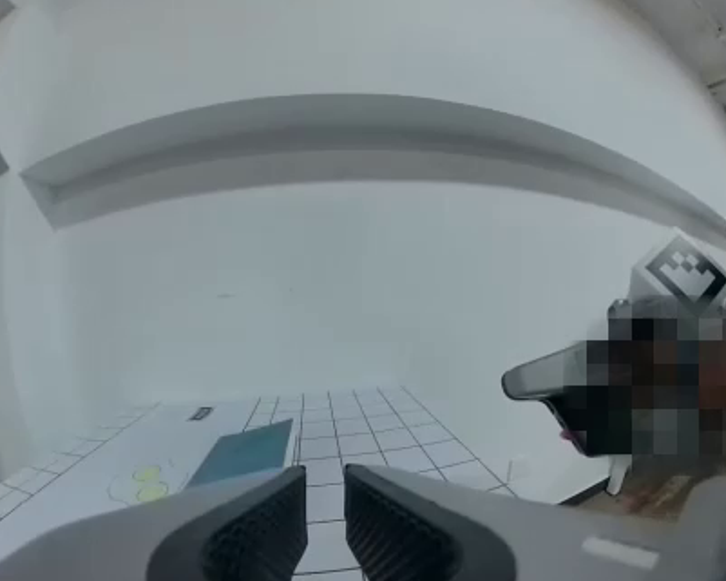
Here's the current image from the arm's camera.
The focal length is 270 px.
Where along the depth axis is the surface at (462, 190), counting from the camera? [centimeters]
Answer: Approx. 83.0 cm.
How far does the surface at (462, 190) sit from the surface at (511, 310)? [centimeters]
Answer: Approx. 40.4 cm.
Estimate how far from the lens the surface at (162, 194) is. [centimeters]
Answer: Approx. 64.4 cm.
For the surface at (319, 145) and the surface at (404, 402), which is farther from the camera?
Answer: The surface at (319, 145).
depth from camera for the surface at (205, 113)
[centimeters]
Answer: Approx. 55.2 cm.
